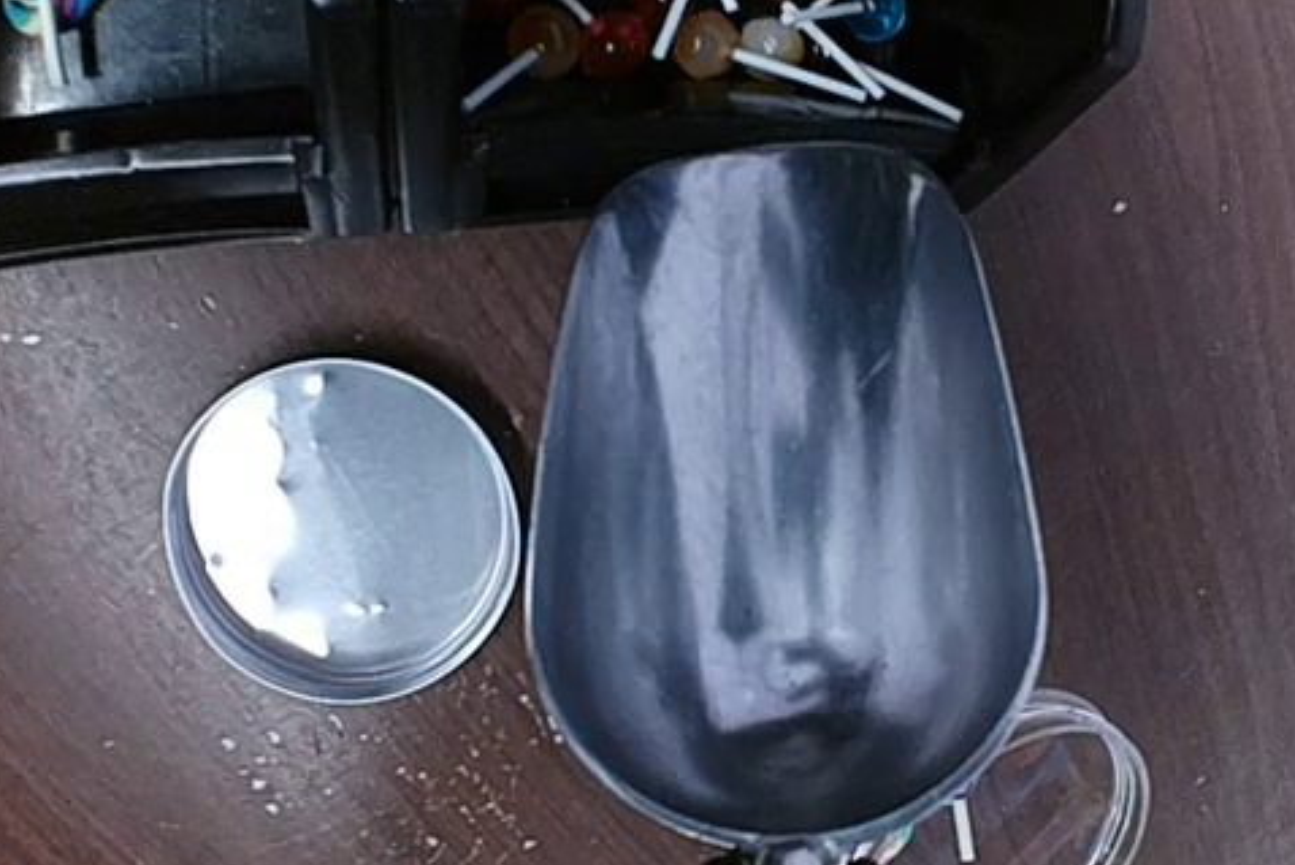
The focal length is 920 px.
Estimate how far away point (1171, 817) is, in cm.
36.6
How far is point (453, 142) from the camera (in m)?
0.133
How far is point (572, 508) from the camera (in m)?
0.107
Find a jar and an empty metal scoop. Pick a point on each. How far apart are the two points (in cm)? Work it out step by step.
Jar: pixel (1076, 847), depth ≈ 34.2 cm
Empty metal scoop: pixel (778, 475), depth ≈ 11.7 cm
Difference in the image plane ≈ 21.7 cm
Depth difference = 34.2 - 11.7 = 22.5 cm
Distance = sqrt(difference in the image plane^2 + depth difference^2) = sqrt(21.7^2 + 22.5^2) = 31.3 cm
